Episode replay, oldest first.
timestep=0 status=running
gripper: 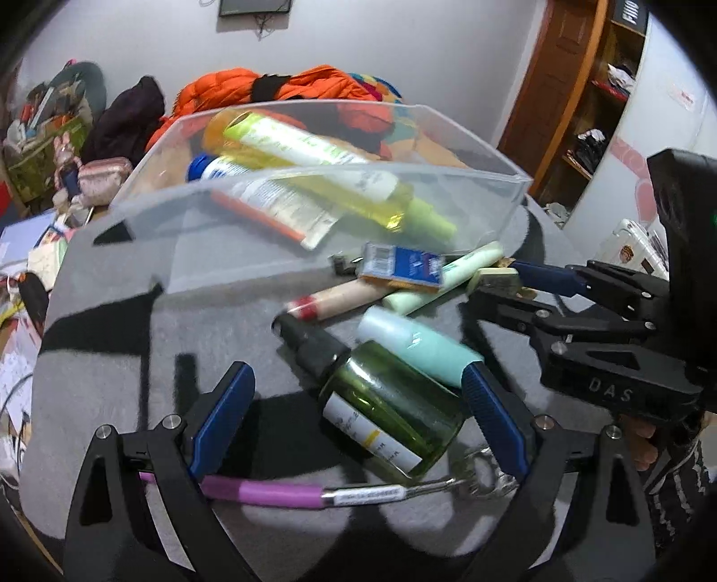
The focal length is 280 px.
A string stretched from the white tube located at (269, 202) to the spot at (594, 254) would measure 146.3 cm.
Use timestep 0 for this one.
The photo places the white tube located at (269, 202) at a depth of 12.5 cm.
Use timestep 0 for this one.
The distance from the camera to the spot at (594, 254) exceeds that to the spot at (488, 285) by 79.5 cm.
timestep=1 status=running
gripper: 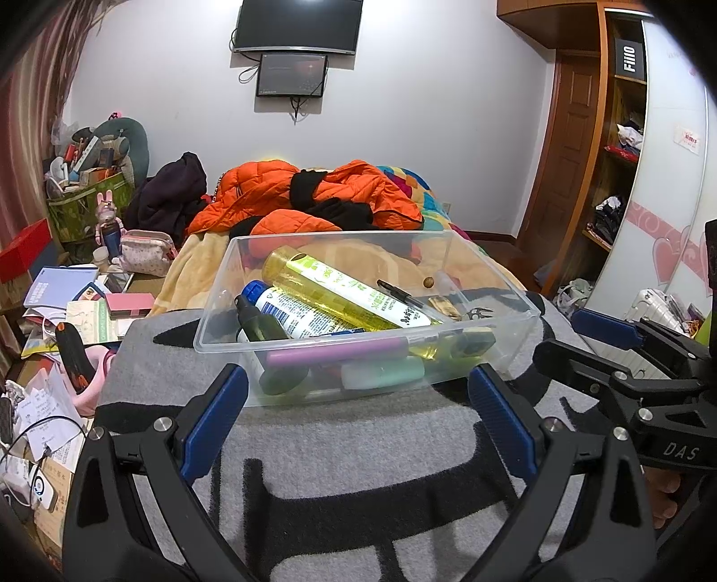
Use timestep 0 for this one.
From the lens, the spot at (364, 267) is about 15.6 cm away.
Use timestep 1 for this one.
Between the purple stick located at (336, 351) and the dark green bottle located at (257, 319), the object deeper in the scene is the dark green bottle.
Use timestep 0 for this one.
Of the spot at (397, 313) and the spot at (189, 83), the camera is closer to the spot at (397, 313).
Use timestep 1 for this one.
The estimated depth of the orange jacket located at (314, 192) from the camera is 70.2 cm.
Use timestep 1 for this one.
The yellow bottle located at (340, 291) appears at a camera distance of 23.6 cm.
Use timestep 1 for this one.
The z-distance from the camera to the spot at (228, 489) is 13.1 cm.
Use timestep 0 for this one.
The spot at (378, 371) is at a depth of 10.6 cm.
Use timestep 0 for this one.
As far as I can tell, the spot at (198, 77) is 104.4 cm from the camera.
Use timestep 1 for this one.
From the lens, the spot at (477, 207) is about 215.2 cm away.
